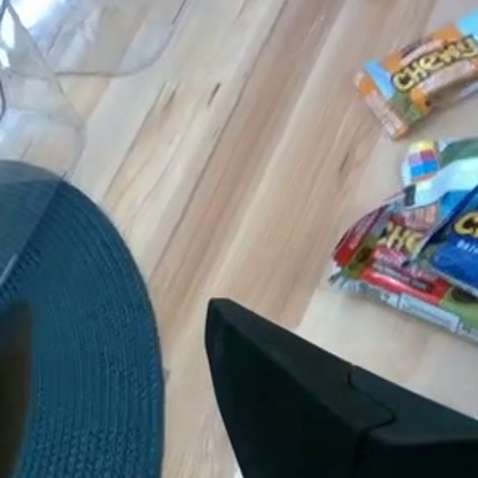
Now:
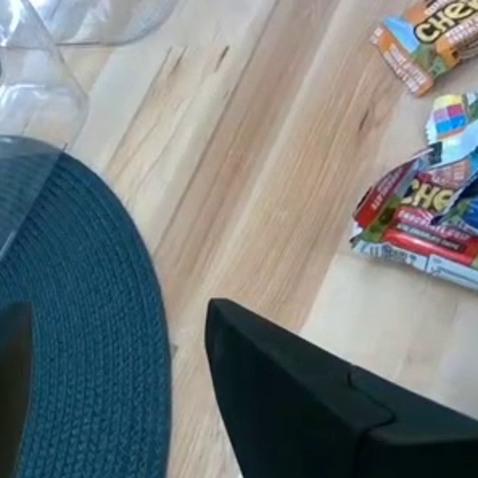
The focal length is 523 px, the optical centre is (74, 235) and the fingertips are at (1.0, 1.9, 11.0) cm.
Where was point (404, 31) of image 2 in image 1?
[383, 78]
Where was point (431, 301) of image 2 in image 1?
[403, 336]
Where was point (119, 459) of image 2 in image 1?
[115, 477]
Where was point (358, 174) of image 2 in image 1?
[338, 213]
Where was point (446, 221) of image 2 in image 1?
[416, 264]
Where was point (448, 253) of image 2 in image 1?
[418, 293]
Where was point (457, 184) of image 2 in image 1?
[428, 227]
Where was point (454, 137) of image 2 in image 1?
[426, 181]
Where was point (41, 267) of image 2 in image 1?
[41, 292]
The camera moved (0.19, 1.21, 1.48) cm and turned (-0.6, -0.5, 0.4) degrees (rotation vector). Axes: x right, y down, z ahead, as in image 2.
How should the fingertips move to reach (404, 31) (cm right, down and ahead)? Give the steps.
Match in image 1: (383, 78)
Lens distortion: small
Without the rotation = (383, 78) rotated by (0.6, 0.5, -0.4) degrees = (389, 69)
Shift in y = 69 - 31 = 38 px
Pixels from centre = 69 - 235 = -166 px
Depth = (focal length * move down - pixels from centre * move ahead) / shift = (523 * 1.21 - (-166) * 1.48) / 38 = (632.83 - (-245.68)) / 38 = 878.51 / 38 = 23.1 cm
Right of the camera: about 14.8 cm
Down from the camera: about -9.2 cm
Offset = (right, down, depth) - fingertips = (14.8, -9.2, 23.1) - (1.0, 1.9, 11.0) = (13.8, -11.1, 12.1) cm
Between the fingers? no
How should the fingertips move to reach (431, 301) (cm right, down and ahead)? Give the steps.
Match in image 1: (403, 336)
Lens distortion: small
Without the rotation = (403, 336) rotated by (0.6, 0.5, -0.4) degrees = (409, 329)
Shift in y = 329 - 301 = 28 px
Pixels from centre = 329 - 235 = 94 px
Depth = (focal length * move down - pixels from centre * move ahead) / shift = (523 * 1.21 - 94 * 1.48) / 28 = (632.83 - 139.12) / 28 = 493.71 / 28 = 17.6 cm
Right of the camera: about 12.2 cm
Down from the camera: about 2.3 cm
Offset = (right, down, depth) - fingertips = (12.2, 2.3, 17.6) - (1.0, 1.9, 11.0) = (11.2, 0.4, 6.6) cm
Between the fingers? no
